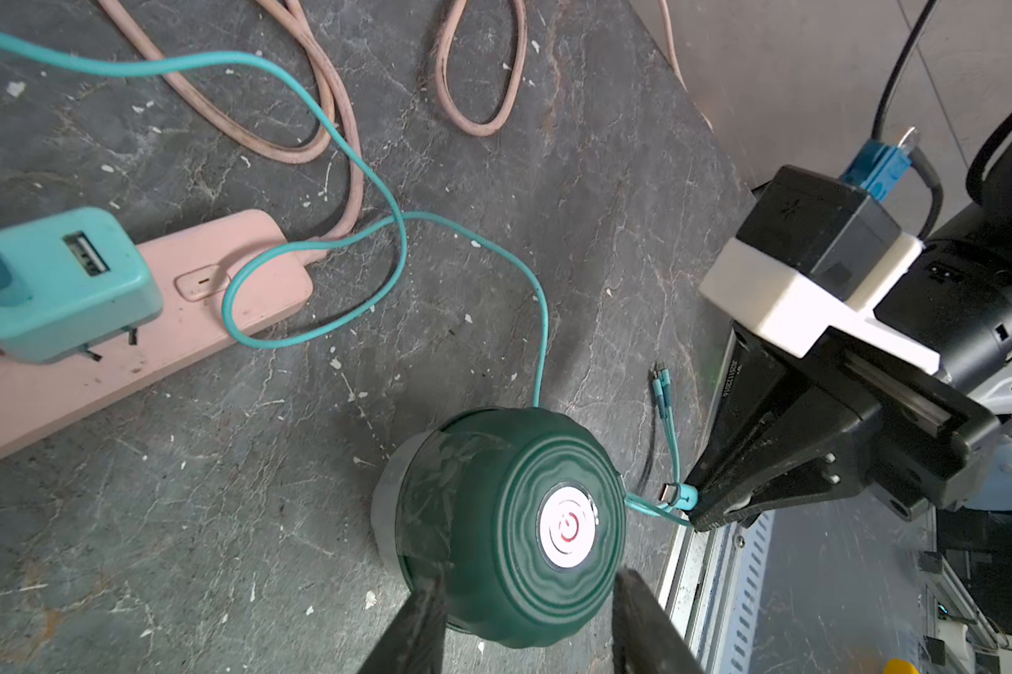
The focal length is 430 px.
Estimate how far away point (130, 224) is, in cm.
18.9
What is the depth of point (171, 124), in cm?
20.4
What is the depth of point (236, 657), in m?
0.183
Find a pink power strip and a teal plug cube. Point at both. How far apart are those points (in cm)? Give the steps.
Pink power strip: pixel (113, 363), depth: about 15.7 cm
Teal plug cube: pixel (45, 283), depth: about 12.0 cm
Gap across the image: about 2.7 cm
Depth gap = 15.7 - 12.0 = 3.7 cm
Total distance = sqrt(gap across the image^2 + depth gap^2) = sqrt(2.7^2 + 3.7^2) = 4.6 cm
